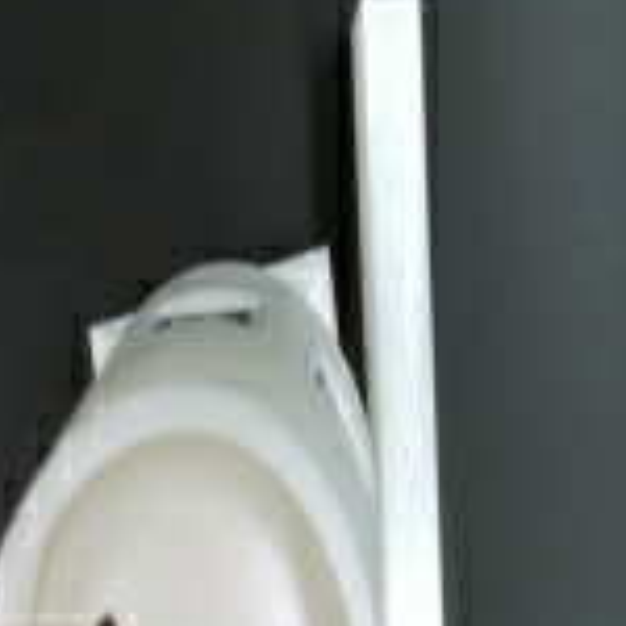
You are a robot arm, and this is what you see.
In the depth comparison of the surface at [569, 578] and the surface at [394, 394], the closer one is the surface at [394, 394].
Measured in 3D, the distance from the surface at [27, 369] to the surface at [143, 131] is 6 centimetres.
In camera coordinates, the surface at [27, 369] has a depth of 25 centimetres.
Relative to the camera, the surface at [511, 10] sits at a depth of 26 centimetres.
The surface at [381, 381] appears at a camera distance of 23 centimetres.
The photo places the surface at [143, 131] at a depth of 25 centimetres.
